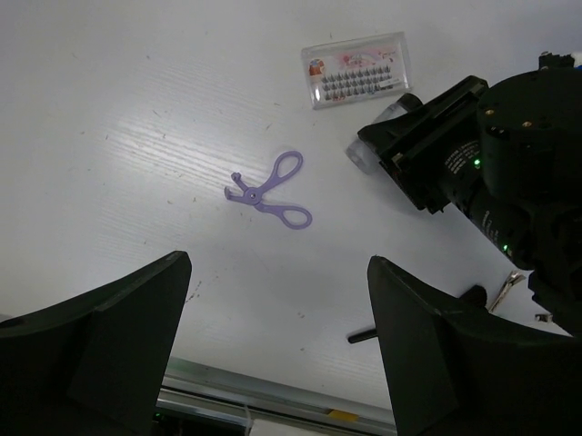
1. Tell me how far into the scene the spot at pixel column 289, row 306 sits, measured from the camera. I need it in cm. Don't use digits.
Forty centimetres.
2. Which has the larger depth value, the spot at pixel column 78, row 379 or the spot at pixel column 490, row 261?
The spot at pixel column 490, row 261.
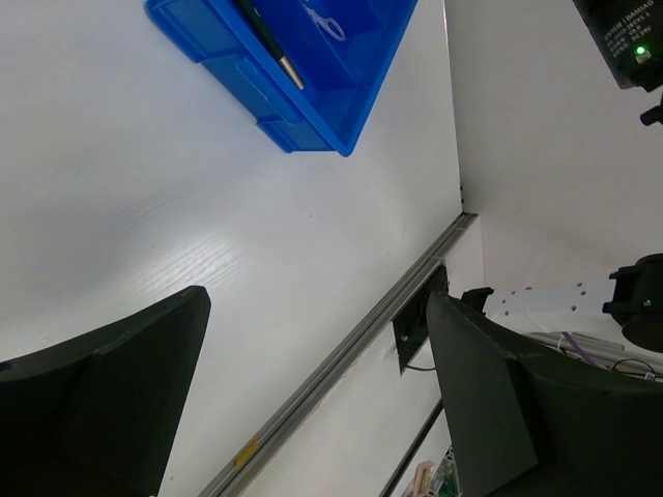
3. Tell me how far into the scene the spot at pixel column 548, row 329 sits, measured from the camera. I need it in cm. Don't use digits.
Fifty-four centimetres.
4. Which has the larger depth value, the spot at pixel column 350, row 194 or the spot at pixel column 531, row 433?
The spot at pixel column 350, row 194.
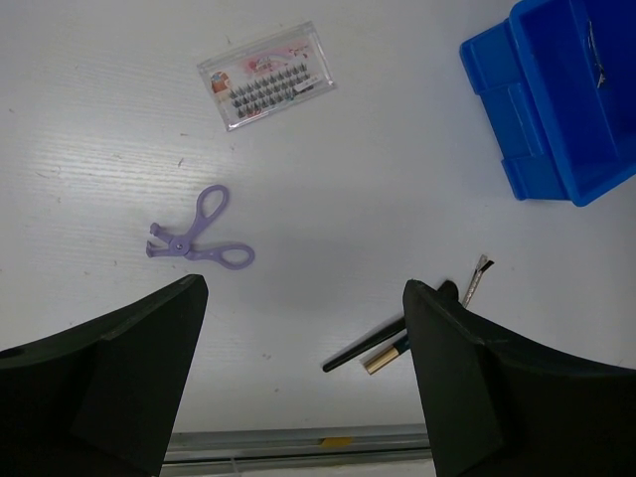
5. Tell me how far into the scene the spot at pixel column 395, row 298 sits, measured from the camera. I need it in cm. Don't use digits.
Forty-three centimetres.
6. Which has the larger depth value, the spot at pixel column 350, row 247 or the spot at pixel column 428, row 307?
The spot at pixel column 350, row 247.
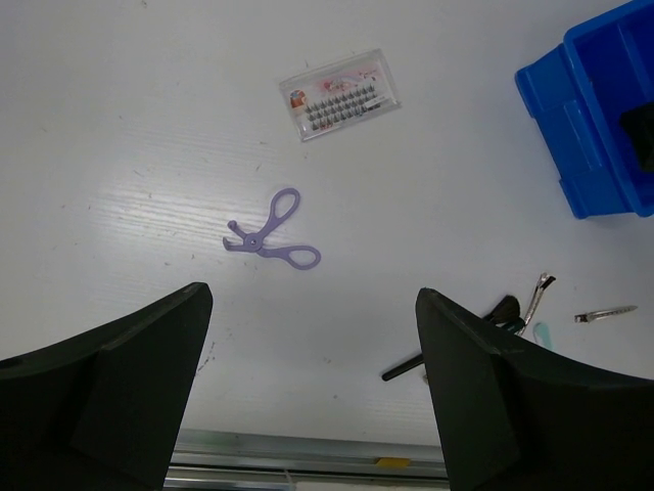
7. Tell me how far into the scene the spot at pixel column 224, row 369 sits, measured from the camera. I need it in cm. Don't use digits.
Forty centimetres.
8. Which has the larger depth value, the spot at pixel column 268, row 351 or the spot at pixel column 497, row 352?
The spot at pixel column 268, row 351.
